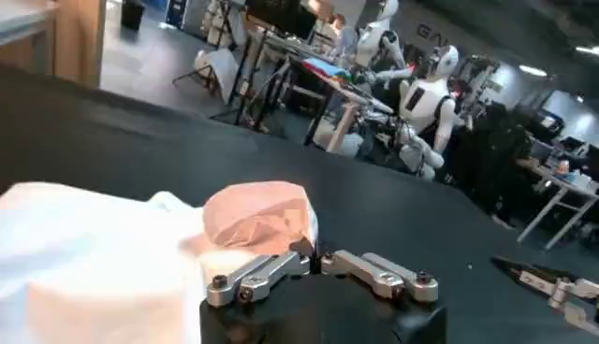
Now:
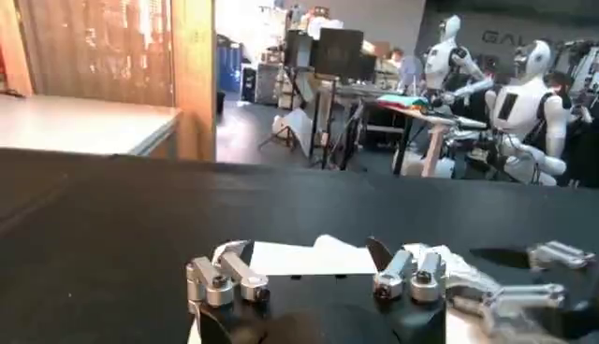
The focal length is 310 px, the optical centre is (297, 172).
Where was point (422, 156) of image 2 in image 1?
[334, 128]
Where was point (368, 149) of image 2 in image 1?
[288, 109]
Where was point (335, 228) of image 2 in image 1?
[194, 182]
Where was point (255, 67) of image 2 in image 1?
out of view
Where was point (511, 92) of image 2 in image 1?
[421, 86]
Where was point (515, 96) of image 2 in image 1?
[422, 91]
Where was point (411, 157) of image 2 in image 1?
[326, 126]
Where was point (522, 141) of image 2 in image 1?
[418, 133]
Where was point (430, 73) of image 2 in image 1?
[361, 48]
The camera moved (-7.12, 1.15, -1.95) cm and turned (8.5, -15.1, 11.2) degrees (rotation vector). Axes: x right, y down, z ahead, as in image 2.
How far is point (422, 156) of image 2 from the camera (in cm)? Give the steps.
In image 1: (334, 128)
Lens distortion: small
With the camera's turn undone = (334, 128) rotated by (-8.5, 15.1, -11.2) degrees = (415, 158)
Disparity in x = 415 - 422 = -7 px, too small to triangulate
Depth: about 302.4 cm
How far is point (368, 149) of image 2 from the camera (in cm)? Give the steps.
In image 1: (288, 109)
Lens distortion: small
With the camera's turn undone = (288, 109) rotated by (-8.5, 15.1, -11.2) degrees = (362, 150)
Disparity in x = 362 - 368 = -6 px, too small to triangulate
Depth: about 425.9 cm
